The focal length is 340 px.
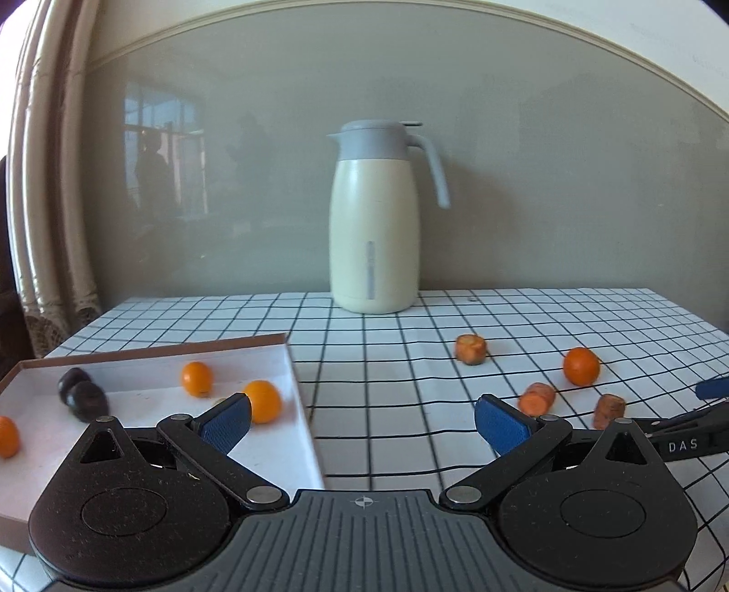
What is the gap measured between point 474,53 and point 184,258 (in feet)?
2.186

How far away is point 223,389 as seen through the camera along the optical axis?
0.302 m

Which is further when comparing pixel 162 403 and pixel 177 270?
pixel 177 270

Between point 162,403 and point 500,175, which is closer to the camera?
point 162,403

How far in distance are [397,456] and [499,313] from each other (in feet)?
1.074

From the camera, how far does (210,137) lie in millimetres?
508

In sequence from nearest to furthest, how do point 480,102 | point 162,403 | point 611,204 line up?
1. point 162,403
2. point 480,102
3. point 611,204

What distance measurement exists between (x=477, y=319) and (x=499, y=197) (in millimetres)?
248

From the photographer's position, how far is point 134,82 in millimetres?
449

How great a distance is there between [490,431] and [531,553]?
0.264ft

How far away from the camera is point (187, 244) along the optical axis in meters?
0.573

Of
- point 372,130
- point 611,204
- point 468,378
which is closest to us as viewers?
point 468,378

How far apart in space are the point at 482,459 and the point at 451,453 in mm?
24

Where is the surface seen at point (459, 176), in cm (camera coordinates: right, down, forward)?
(16.6, -24.2, 54.4)

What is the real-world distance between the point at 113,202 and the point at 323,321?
20.61 inches

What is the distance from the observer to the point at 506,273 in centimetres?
60.4

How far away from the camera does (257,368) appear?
12.57 inches

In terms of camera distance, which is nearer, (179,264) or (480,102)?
(480,102)

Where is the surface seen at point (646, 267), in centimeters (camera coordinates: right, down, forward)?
(66.5, -11.3, 59.6)

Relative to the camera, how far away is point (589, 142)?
508mm

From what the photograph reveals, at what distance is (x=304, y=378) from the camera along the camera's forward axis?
33.7cm

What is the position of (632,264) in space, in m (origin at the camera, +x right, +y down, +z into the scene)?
(0.611, -0.116, 0.595)

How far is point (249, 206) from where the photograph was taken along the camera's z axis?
1.822 ft
